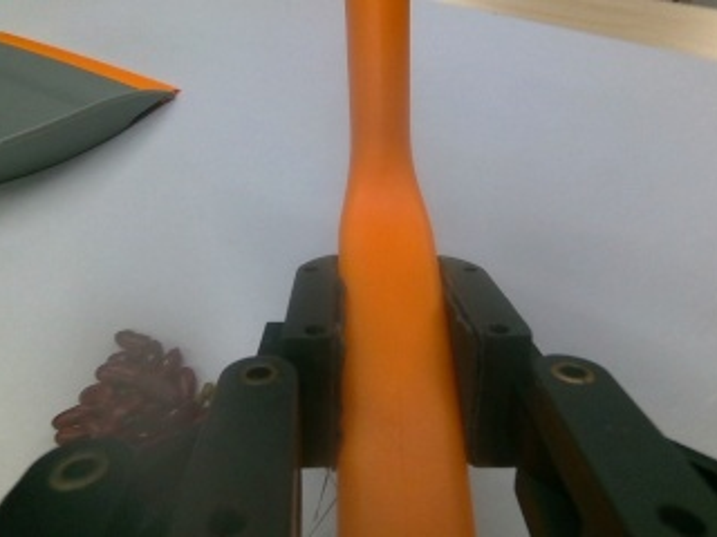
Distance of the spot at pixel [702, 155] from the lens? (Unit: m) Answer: ~0.222m
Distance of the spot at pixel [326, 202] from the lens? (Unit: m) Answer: ~0.220m
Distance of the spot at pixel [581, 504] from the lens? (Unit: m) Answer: ~0.054m
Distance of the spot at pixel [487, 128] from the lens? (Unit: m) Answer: ~0.243m
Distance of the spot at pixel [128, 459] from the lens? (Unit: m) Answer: ~0.060m
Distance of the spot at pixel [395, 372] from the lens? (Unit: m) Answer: ~0.082m
